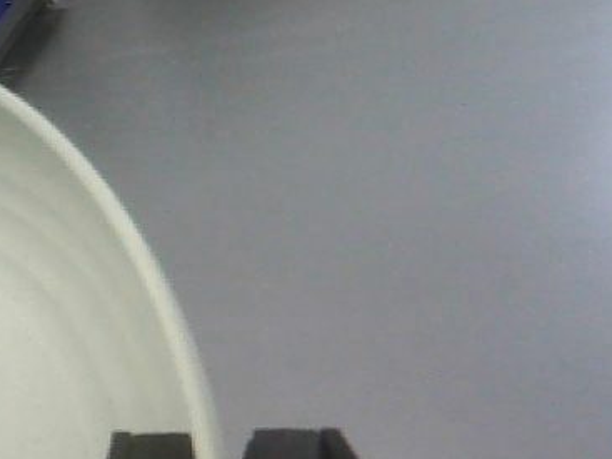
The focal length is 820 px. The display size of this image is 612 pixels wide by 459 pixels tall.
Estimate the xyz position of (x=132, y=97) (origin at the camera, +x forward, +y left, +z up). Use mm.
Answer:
(2413, 514, 390)

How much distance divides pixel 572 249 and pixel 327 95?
86.0 cm

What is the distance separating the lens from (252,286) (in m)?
1.636

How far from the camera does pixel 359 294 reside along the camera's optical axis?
158.0 cm

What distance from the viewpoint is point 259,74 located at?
2.411 m

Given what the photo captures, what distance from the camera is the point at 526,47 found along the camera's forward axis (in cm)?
227.8

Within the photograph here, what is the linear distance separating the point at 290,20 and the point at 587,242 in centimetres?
140.0

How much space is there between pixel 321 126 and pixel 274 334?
75.5 cm

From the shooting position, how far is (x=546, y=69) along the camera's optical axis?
2.171 meters

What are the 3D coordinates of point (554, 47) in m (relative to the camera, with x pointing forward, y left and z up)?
(2.252, -0.639, 0.472)

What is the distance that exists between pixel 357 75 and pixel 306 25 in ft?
1.359

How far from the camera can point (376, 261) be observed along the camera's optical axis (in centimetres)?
165.0

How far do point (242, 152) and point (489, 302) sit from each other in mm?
798

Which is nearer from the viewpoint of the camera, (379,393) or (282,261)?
(379,393)

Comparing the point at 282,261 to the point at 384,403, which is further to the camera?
the point at 282,261

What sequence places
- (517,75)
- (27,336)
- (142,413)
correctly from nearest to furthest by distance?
1. (142,413)
2. (27,336)
3. (517,75)

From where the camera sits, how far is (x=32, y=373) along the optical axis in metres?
0.162

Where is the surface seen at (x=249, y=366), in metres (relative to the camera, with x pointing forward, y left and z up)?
(1.457, 0.102, -0.244)

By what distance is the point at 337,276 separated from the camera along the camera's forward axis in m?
1.628

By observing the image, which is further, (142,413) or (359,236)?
(359,236)

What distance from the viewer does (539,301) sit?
4.946ft

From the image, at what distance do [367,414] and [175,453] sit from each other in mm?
1269

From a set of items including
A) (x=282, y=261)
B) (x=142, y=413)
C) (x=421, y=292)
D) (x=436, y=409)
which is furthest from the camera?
(x=282, y=261)
